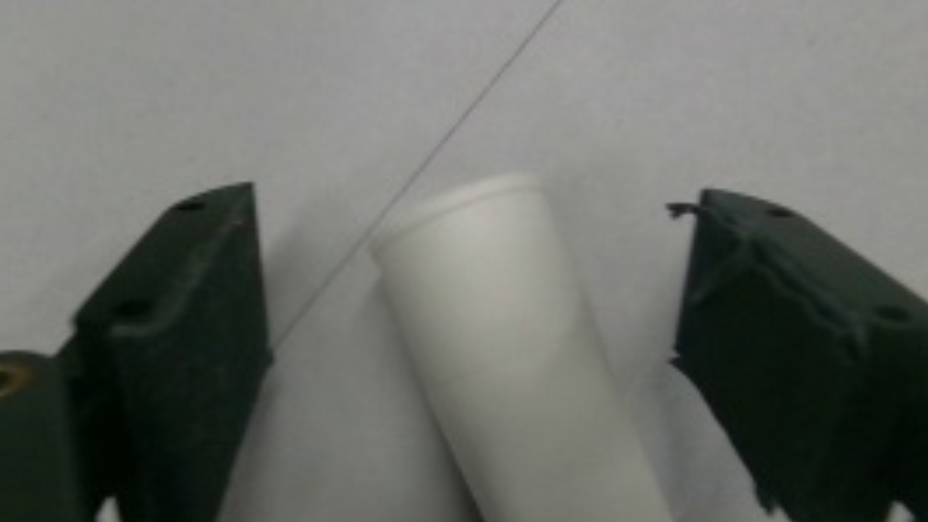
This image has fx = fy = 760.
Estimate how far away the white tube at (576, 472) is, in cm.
9.1
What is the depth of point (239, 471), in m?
0.11
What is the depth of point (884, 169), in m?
0.12
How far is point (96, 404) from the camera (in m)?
0.07
